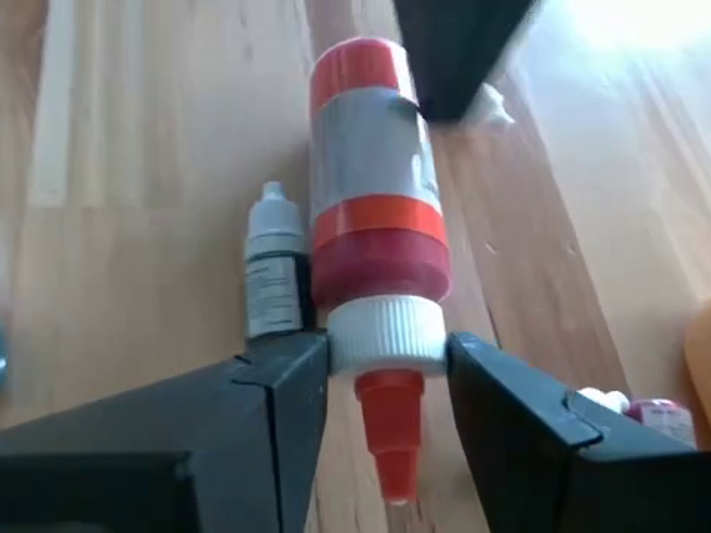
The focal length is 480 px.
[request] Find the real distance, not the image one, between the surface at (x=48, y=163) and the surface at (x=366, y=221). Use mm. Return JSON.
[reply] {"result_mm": 96}
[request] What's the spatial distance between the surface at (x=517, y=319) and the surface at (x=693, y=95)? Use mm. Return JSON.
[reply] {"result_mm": 165}
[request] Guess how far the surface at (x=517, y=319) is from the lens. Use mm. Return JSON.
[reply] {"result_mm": 152}
